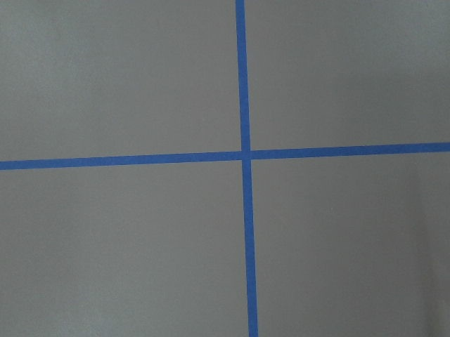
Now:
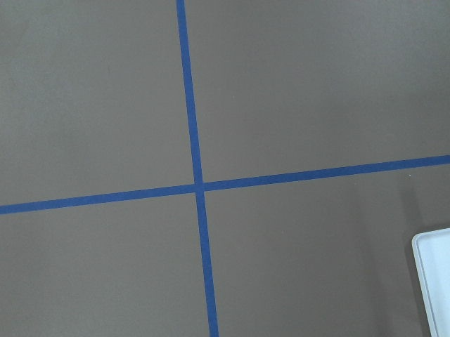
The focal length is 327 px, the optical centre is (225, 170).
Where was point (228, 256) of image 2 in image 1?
[271, 229]
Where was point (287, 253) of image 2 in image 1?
[335, 231]
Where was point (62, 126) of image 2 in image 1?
[107, 81]
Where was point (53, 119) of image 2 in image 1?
[98, 73]
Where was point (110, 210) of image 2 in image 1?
[152, 173]
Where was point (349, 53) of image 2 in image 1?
[422, 19]
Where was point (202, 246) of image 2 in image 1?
[246, 216]
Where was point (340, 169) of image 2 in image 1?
[400, 146]
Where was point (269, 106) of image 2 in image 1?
[328, 72]
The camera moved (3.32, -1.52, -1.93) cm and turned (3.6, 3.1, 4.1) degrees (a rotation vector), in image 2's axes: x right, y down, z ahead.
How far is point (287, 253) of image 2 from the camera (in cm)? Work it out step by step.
Match in image 1: (335, 231)
Lens distortion: small
Corrected for the turn = (335, 231) rotated by (-3.6, -3.1, -4.1) degrees = (322, 244)
Parallax in x = 322 - 287 = 35 px
Pixels from centre = 322 - 225 = 97 px
Depth = (focal length * move right - pixels from centre * move ahead) / parallax = (327 * 3.32 - 97 * (-1.93)) / 35 = (1085.64 - (-187.21)) / 35 = 1272.85 / 35 = 36.4 cm
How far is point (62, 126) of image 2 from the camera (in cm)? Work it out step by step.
Match in image 1: (107, 81)
Lens distortion: small
Corrected for the turn = (107, 81) rotated by (-3.6, -3.1, -4.1) degrees = (83, 110)
Parallax in x = 83 - 62 = 21 px
Pixels from centre = 83 - 225 = -142 px
Depth = (focal length * move right - pixels from centre * move ahead) / parallax = (327 * 3.32 - (-142) * (-1.93)) / 21 = (1085.64 - 274.06) / 21 = 811.58 / 21 = 38.6 cm
